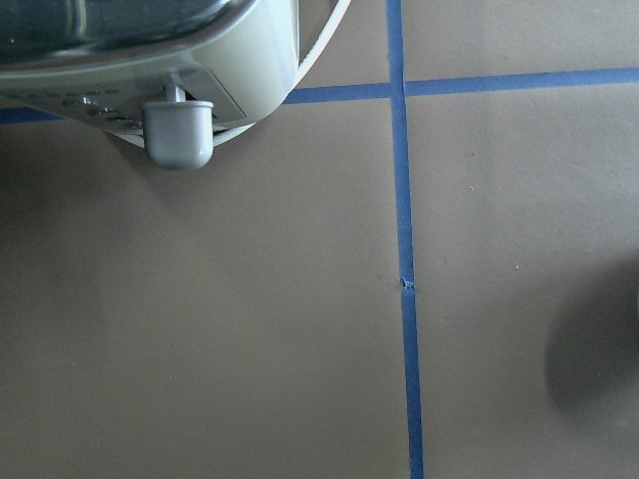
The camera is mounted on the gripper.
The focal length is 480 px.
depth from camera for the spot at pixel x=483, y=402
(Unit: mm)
340 mm
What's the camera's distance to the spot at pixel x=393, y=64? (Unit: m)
0.321 m
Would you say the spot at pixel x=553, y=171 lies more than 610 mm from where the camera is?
No
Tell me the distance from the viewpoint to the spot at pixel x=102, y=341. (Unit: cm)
33.3 cm
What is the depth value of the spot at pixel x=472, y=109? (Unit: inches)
12.7 in
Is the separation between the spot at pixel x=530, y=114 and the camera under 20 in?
Yes
